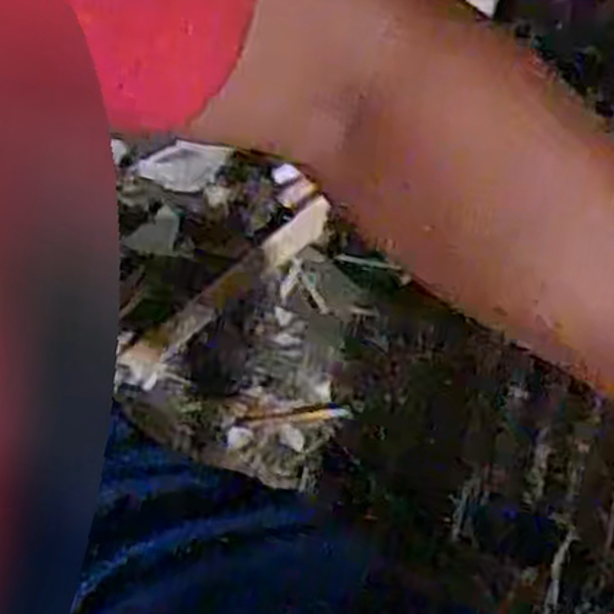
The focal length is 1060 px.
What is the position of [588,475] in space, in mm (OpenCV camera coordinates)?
(207, 124, 781)

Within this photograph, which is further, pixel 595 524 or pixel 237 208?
pixel 237 208

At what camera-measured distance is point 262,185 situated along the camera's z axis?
2.848 feet

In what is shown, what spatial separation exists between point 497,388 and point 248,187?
25.7 cm

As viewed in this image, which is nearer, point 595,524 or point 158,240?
point 595,524

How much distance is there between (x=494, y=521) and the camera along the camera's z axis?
78.8cm

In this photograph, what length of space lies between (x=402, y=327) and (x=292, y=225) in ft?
0.399

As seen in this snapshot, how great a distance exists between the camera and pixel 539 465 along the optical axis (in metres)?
0.790

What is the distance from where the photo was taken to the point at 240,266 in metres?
0.850

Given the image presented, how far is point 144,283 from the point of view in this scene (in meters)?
0.847

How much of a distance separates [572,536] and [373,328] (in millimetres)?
215

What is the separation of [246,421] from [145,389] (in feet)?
0.267

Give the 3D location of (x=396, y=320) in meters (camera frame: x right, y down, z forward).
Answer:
(0.070, 0.010, 0.828)

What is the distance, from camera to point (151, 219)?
86.6 centimetres

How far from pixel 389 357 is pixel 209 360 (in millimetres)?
141

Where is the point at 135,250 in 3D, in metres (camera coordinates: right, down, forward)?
(-0.139, -0.046, 0.856)

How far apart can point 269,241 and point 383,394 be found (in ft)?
0.503

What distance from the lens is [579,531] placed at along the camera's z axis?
0.773m

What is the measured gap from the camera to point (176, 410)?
2.671 ft

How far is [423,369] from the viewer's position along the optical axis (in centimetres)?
81.8
